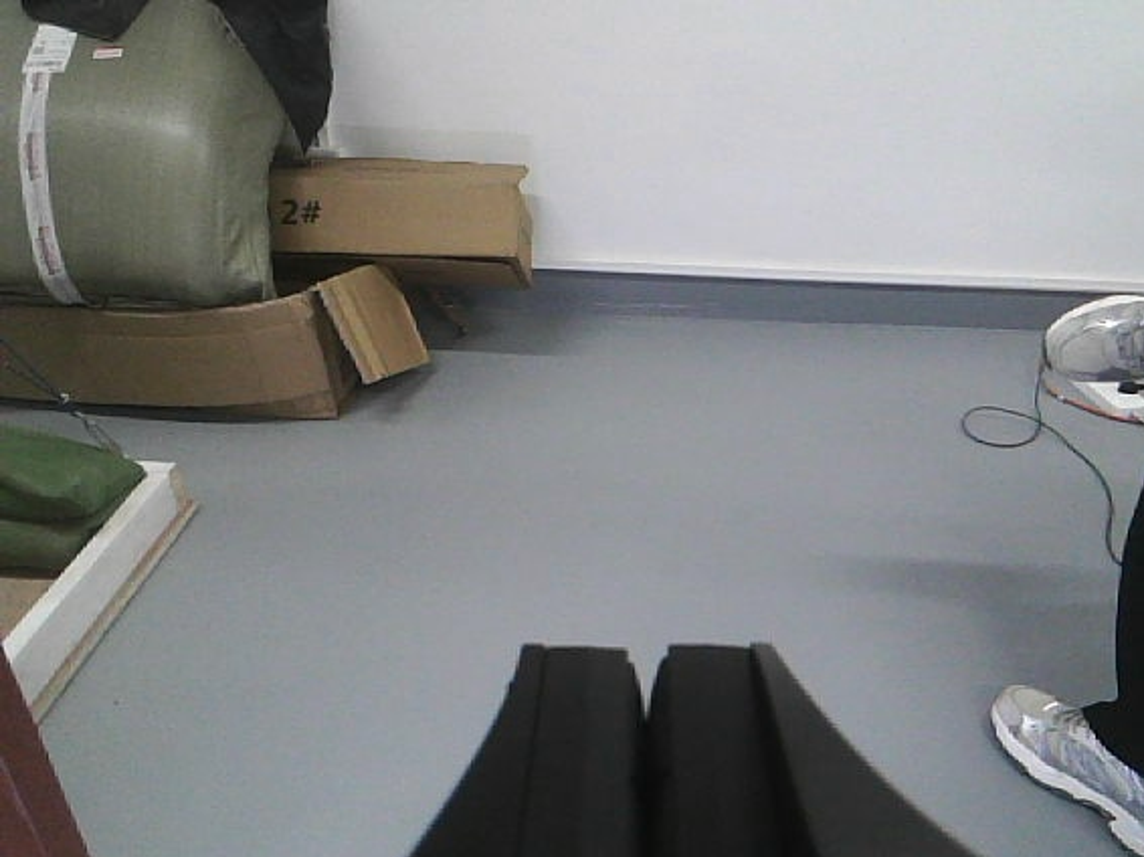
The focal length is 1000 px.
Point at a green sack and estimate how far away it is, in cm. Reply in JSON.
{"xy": [61, 486], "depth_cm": 146.8}
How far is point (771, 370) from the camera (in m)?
2.19
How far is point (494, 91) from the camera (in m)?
2.17
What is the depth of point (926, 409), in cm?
206.5
